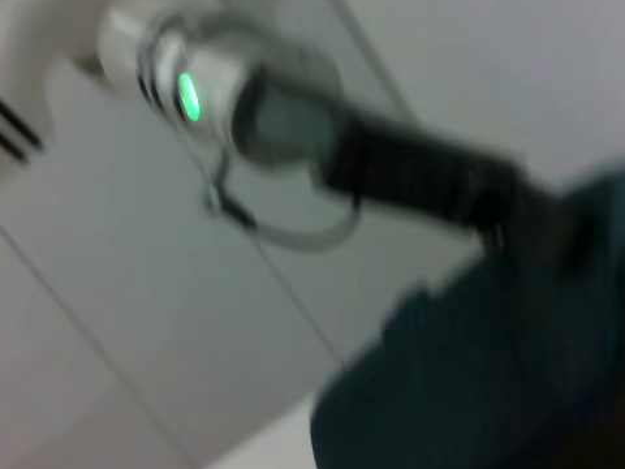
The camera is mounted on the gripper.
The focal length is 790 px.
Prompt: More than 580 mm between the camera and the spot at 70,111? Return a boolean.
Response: true

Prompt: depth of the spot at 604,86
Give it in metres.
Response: Close to 0.746 m.

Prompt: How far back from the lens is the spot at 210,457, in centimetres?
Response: Roughly 159.9 cm.

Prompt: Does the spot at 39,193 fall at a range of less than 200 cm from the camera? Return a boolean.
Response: true

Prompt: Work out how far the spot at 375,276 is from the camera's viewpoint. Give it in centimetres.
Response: About 153.6 cm from the camera.

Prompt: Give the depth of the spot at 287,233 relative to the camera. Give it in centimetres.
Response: The spot at 287,233 sits about 150.1 cm away.

